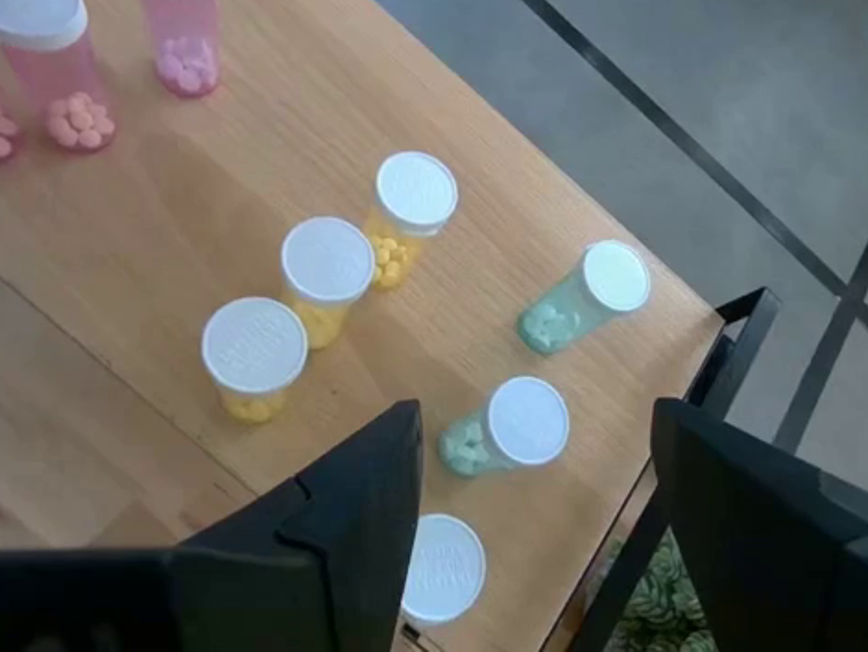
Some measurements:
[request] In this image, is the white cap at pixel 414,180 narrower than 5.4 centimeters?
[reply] Yes.
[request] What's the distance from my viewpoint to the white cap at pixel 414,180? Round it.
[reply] That's 19 centimeters.
